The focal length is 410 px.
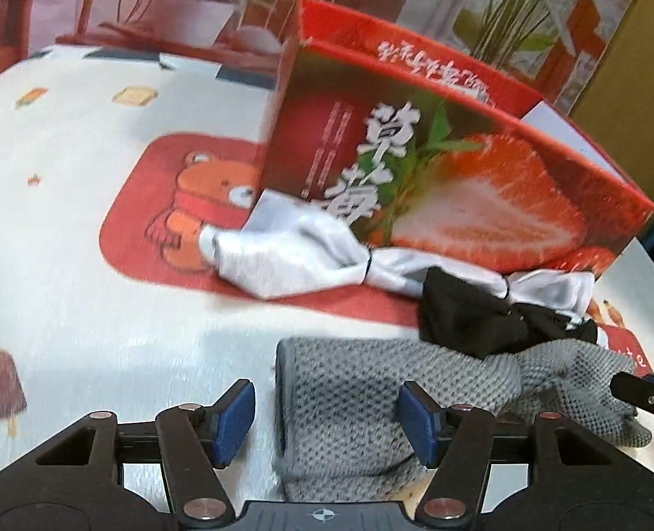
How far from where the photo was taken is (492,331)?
22.5 centimetres

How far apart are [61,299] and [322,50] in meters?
0.182

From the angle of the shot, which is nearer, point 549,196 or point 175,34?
point 549,196

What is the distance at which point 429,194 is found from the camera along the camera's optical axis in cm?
24.2

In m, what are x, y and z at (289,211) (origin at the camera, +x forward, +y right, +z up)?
(0.226, -0.021, 0.030)

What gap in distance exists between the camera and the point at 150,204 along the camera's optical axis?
0.821 feet

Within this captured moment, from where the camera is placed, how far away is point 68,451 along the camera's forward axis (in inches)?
2.83

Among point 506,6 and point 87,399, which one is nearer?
point 87,399

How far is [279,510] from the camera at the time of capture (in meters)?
0.058

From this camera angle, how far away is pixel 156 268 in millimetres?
216

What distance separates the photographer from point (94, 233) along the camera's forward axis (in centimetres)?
21.7

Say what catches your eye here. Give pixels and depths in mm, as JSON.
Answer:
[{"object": "white cloth", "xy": [289, 257], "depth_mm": 213}, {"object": "box", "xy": [441, 165], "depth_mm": 228}, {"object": "desk", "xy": [60, 252], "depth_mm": 198}]

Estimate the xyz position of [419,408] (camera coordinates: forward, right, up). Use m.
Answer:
(0.112, 0.027, -0.042)

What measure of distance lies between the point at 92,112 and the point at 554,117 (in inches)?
18.79

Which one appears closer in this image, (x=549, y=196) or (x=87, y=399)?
(x=87, y=399)

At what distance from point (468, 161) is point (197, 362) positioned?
186 millimetres

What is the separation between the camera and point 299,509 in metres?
0.058

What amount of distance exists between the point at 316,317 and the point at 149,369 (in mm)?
96
